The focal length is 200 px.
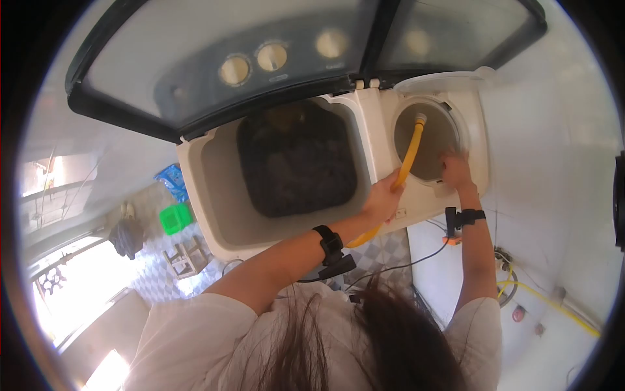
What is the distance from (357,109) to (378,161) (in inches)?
5.05

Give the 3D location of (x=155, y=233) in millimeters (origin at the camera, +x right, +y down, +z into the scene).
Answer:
(-1440, 276, 1230)

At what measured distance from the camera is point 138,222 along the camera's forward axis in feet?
3.789

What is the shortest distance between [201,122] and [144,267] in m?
1.925

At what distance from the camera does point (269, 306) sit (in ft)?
0.787

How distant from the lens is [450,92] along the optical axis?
423 millimetres

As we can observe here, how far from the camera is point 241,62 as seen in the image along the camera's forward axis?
0.991ft

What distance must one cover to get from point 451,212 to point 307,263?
356mm

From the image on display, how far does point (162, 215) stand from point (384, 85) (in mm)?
1517

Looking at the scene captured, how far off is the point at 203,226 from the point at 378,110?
510 millimetres

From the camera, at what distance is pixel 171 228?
3.674ft

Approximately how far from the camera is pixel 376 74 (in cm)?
36.1

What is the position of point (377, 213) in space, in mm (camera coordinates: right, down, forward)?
(101, 24, 374)

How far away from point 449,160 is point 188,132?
0.656m

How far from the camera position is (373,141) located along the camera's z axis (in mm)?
421

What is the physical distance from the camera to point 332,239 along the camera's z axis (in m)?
0.333

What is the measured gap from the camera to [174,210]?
1.100 meters

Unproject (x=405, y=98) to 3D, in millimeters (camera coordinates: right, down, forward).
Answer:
(216, -272, 455)
